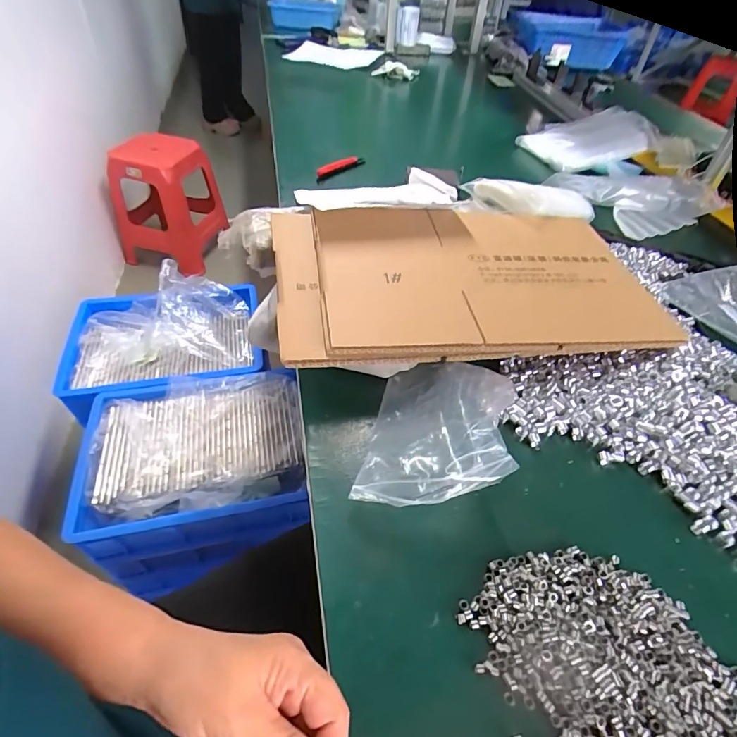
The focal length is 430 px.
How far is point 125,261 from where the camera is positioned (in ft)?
6.771

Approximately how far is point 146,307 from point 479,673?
104.5 cm

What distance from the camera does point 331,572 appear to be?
35.3 cm

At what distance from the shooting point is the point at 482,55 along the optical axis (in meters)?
1.476

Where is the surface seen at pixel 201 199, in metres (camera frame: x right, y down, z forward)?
(-0.807, -0.817, 2.089)

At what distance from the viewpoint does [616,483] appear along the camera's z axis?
0.424 meters

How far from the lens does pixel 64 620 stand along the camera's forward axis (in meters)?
0.259

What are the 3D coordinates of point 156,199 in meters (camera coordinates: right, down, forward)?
(-0.914, -0.729, 1.856)

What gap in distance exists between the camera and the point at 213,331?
98.3 cm

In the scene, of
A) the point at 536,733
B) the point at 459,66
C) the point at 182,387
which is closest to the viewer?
the point at 536,733

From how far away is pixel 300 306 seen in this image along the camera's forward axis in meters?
0.500

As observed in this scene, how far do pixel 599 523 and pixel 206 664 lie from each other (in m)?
0.335

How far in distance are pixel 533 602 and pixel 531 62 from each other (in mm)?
1395

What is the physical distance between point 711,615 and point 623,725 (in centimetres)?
12.6

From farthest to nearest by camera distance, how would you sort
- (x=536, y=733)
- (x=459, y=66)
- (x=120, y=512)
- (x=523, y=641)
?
1. (x=459, y=66)
2. (x=120, y=512)
3. (x=523, y=641)
4. (x=536, y=733)

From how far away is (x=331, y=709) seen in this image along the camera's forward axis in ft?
0.805

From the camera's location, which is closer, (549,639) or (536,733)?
(536,733)

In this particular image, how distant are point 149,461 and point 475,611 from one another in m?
0.652

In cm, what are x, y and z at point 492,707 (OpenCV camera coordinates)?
(8.4, 23.0, 29.3)

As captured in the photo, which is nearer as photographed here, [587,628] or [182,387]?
[587,628]

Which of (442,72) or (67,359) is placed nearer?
(67,359)

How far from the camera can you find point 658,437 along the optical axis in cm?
43.6

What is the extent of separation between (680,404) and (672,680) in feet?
0.860
